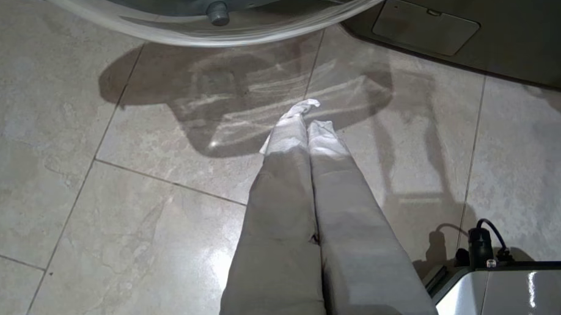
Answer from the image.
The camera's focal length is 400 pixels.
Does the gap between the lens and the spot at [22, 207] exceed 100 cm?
no
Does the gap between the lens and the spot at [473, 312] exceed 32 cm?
yes
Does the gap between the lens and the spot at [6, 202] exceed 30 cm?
yes
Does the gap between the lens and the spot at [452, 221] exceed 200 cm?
no
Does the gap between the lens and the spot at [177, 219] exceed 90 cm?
no
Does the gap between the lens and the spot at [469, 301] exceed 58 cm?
no
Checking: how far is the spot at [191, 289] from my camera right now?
68.7 cm
